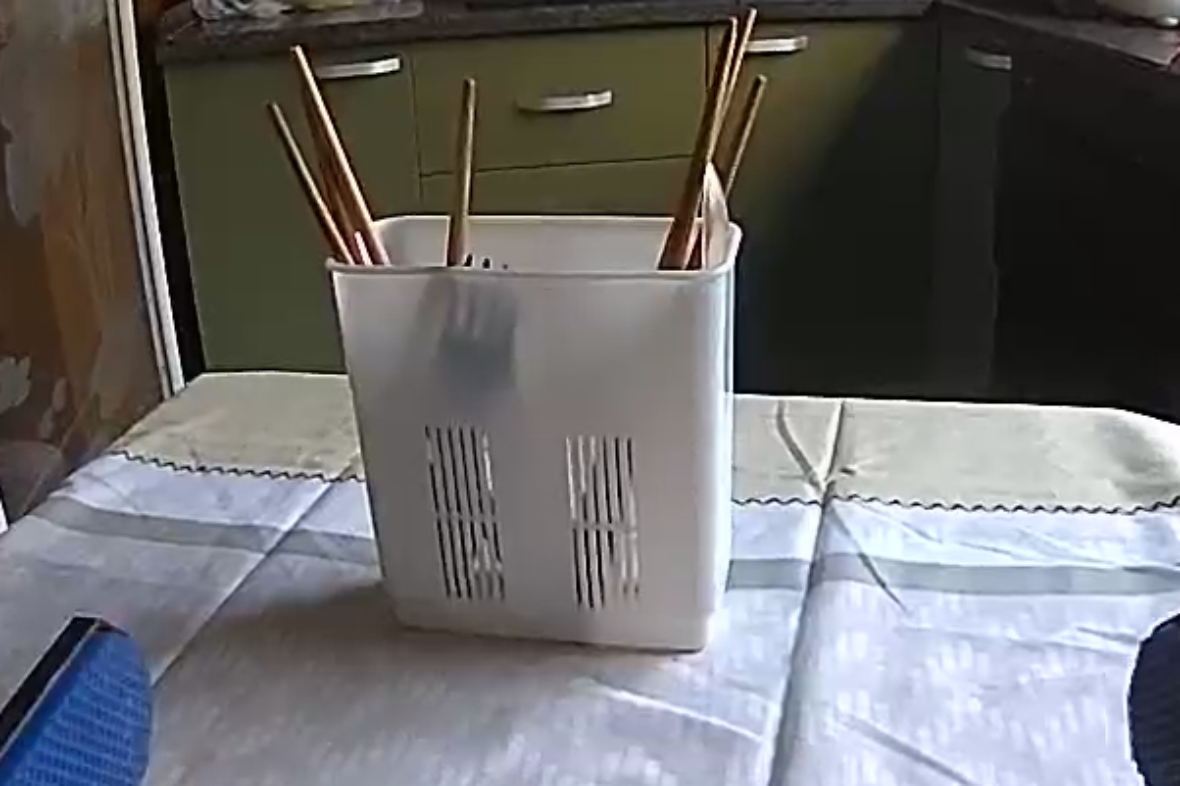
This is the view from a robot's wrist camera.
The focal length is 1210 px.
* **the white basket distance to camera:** 16 inches
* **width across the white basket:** 5 inches
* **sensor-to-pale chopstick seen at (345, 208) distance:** 17 inches
